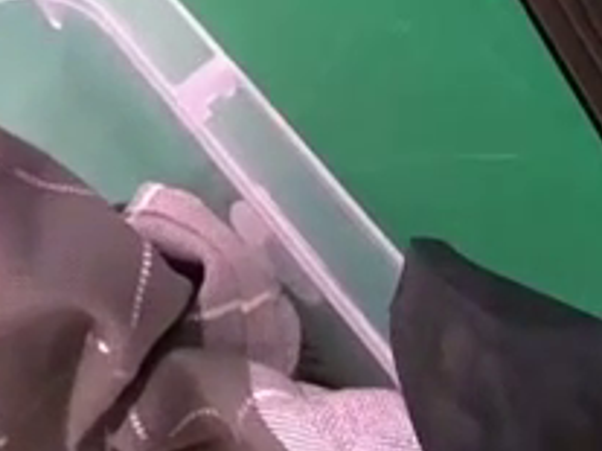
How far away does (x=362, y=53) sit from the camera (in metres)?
0.30

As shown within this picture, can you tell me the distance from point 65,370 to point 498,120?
0.17 metres

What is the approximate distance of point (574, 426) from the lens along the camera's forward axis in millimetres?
82

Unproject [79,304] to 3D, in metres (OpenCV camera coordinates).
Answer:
(-0.038, 0.014, 0.162)

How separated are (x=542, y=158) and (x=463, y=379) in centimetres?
21.1

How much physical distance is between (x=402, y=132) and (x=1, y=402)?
0.17 m

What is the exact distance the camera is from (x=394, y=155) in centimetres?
29.8

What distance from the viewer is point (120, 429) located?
0.575ft

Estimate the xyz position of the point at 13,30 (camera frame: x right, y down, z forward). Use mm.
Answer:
(-55, -37, 173)

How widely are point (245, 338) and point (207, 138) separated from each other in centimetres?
5.1

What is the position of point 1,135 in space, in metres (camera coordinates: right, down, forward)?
(-0.052, -0.015, 0.157)

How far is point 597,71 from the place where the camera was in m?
0.30

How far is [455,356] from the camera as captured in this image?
0.321ft

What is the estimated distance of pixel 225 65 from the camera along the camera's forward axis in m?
0.15

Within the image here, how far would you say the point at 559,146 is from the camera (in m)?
0.30

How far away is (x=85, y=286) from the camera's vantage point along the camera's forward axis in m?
0.16
